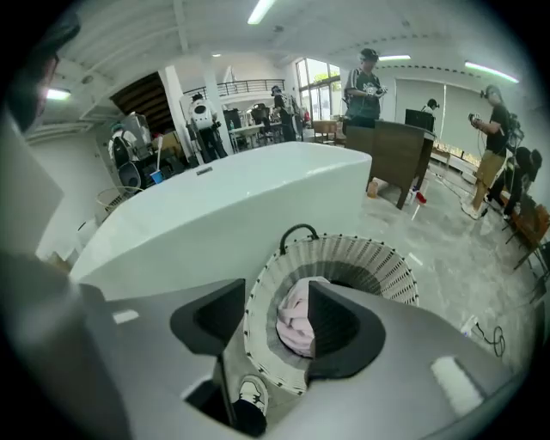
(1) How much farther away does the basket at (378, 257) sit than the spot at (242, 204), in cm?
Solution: 5.3 cm
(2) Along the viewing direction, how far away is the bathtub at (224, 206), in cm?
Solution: 27.0 cm
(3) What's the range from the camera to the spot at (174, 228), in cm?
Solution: 23.3 cm
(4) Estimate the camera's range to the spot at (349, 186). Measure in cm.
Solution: 44.9 cm
